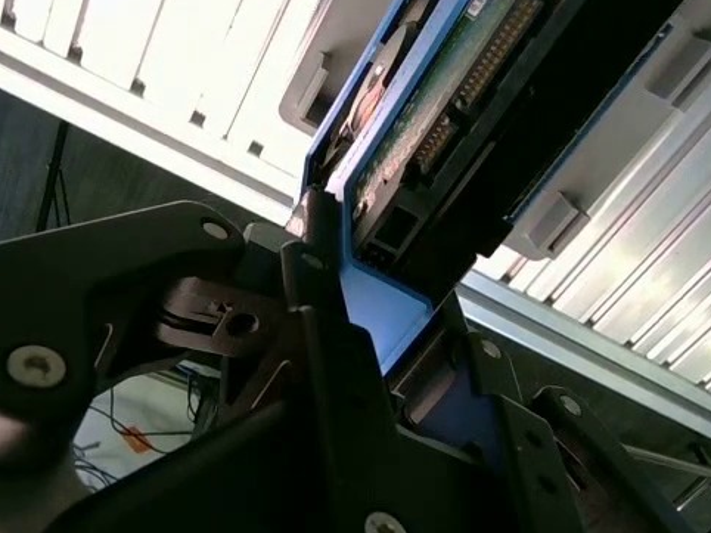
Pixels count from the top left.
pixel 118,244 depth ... 9 cm
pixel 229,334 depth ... 11 cm
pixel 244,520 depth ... 6 cm
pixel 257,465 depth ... 7 cm
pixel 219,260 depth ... 10 cm
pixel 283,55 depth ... 35 cm
